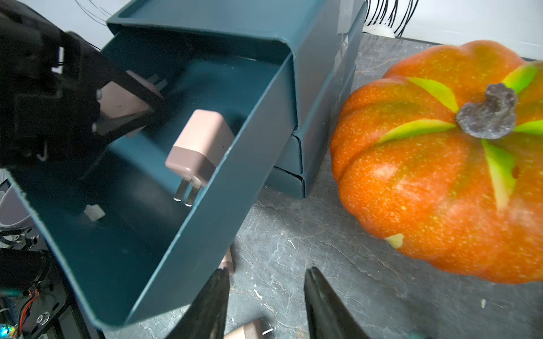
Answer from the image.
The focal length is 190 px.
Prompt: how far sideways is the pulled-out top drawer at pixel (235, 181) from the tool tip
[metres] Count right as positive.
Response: -0.018

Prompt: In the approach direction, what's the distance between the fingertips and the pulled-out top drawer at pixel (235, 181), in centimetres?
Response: 3.0

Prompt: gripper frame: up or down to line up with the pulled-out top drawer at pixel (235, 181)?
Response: up

